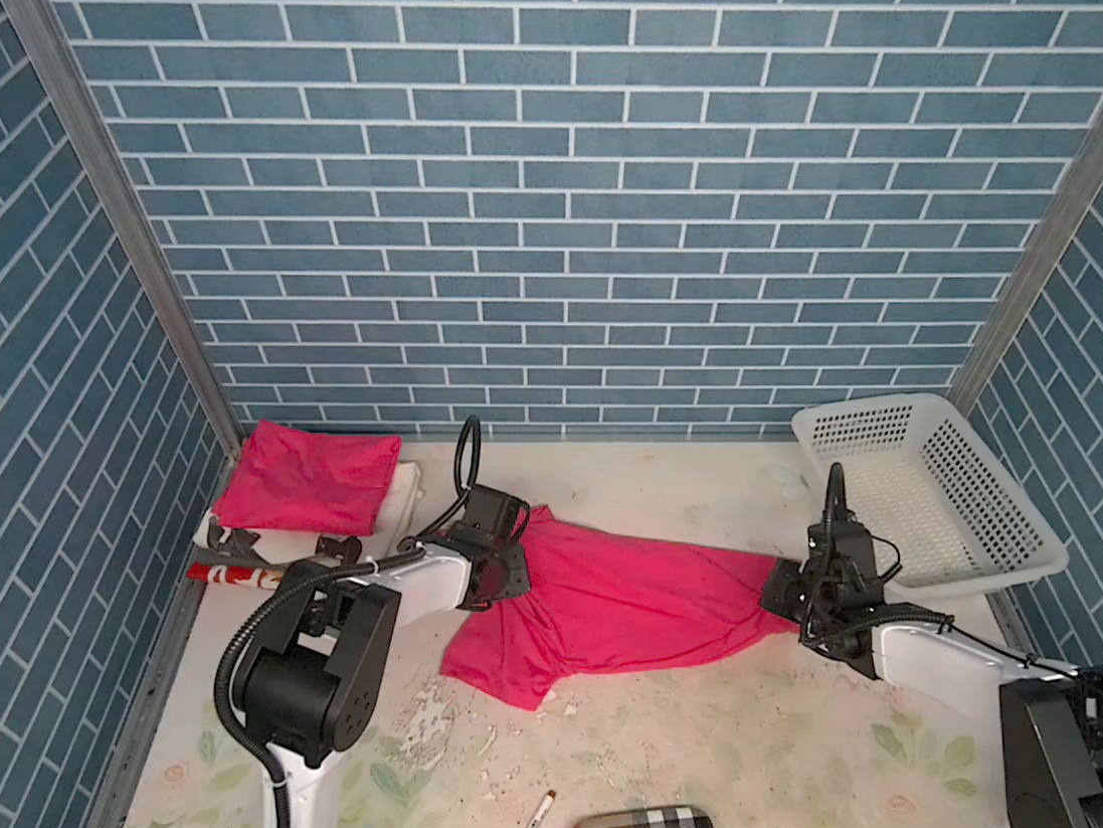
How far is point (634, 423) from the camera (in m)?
1.25
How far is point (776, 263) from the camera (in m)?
1.02
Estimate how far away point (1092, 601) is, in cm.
92.6
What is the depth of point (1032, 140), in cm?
89.9
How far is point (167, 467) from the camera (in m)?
1.07
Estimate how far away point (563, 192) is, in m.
0.94
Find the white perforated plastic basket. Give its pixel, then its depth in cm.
(941, 501), 114.9 cm
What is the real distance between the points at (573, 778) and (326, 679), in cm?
42.3
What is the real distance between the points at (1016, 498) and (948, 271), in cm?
33.3
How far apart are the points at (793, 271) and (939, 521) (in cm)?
44.5
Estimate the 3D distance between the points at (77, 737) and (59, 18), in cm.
79.8
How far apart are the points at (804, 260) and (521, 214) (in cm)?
39.4
